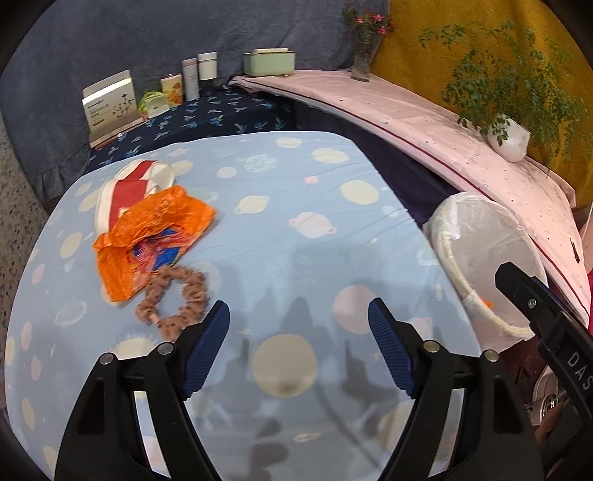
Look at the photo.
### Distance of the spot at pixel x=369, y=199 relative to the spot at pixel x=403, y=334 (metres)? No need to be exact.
Straight line: 0.24m.

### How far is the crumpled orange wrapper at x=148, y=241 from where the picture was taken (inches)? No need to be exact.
It's about 8in away.

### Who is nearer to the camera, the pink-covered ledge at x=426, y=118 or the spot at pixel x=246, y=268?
The closer one is the spot at pixel x=246, y=268.

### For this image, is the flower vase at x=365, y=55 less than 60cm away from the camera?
no

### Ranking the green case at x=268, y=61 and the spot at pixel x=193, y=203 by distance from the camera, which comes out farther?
The green case at x=268, y=61 is further.

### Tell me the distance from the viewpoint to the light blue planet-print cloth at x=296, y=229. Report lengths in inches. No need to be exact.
10in or so.

